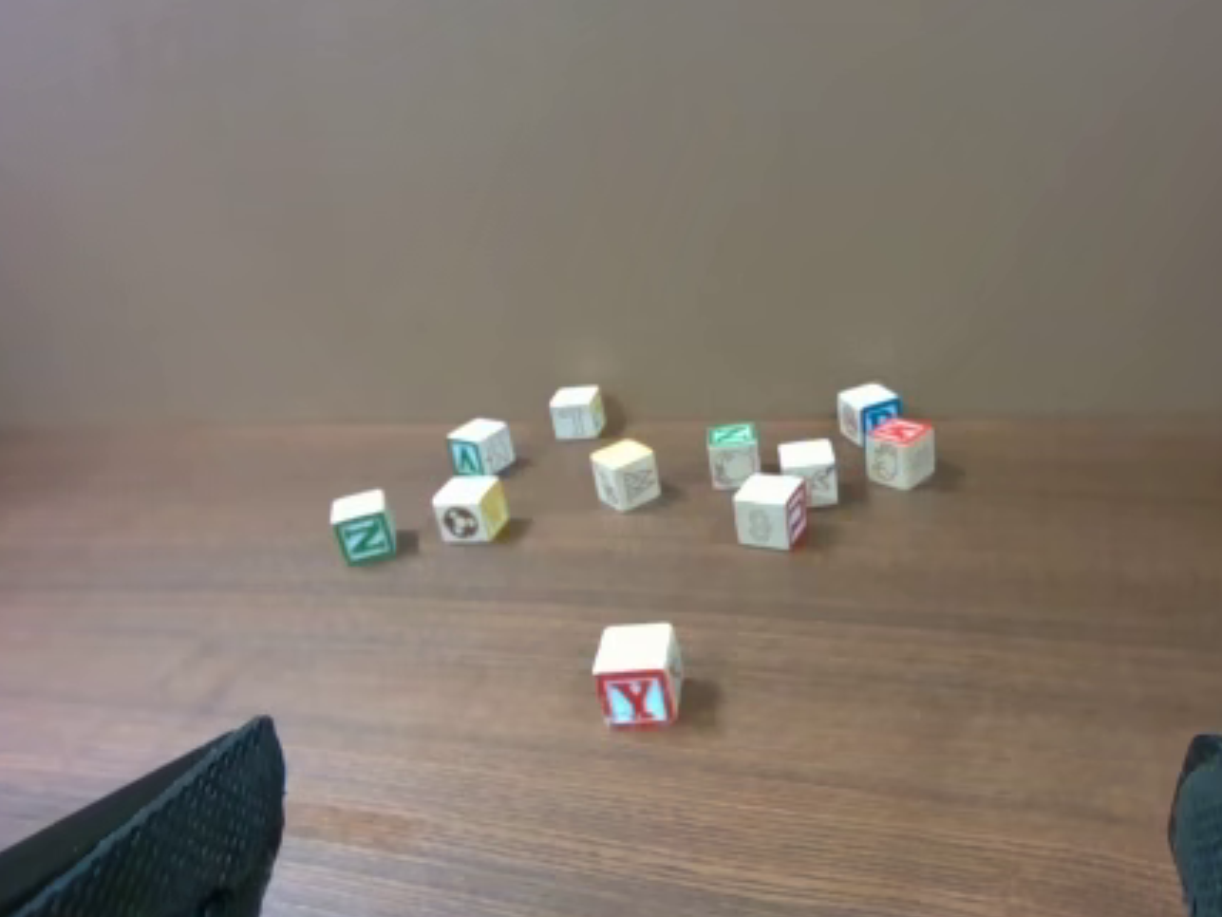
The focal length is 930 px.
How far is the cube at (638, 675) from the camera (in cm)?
38.5
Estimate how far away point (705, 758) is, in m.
0.365
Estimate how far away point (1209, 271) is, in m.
0.547
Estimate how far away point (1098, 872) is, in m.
0.296
